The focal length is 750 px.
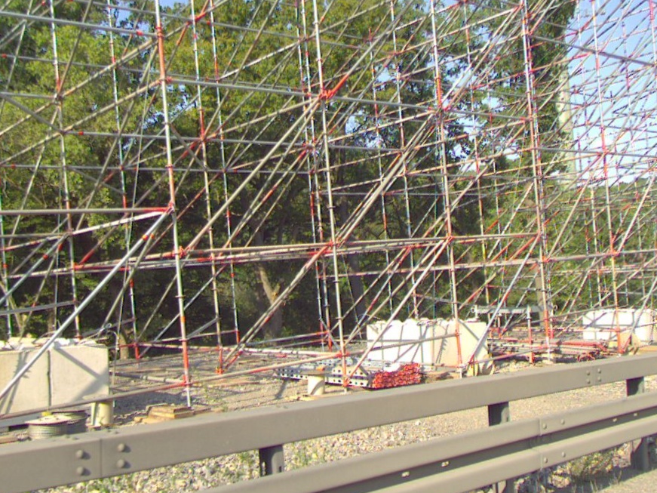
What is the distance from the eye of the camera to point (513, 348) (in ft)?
51.1

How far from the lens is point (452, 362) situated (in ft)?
44.5

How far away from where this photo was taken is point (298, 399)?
10.2 m

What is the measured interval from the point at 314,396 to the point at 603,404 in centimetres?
360

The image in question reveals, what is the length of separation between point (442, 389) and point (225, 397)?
3.18 m

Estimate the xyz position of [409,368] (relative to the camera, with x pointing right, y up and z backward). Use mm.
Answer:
(1229, -1826, -11694)

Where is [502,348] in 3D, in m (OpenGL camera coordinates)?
(3.56, -2.03, -15.77)

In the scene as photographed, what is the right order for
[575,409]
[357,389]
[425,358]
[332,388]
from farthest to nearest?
[425,358] > [332,388] > [357,389] > [575,409]

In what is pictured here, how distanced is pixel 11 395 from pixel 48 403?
1.53 ft

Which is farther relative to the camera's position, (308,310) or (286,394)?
(308,310)

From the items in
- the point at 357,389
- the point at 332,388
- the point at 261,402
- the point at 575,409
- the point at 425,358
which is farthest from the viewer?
the point at 425,358

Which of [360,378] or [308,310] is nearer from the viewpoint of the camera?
[360,378]

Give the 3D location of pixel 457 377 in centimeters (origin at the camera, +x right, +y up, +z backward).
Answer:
(201, -200, -1197)

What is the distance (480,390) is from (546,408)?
1.77 m

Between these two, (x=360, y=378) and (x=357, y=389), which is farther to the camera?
(x=360, y=378)

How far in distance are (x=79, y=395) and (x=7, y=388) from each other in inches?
35.8

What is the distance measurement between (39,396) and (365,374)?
4.98 metres

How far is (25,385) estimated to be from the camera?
8.29 metres

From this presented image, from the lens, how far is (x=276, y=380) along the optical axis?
12.8 meters

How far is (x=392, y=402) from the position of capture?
977cm

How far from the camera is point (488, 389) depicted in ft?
36.4

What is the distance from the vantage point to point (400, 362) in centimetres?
1378

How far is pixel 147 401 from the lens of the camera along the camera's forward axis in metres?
10.2
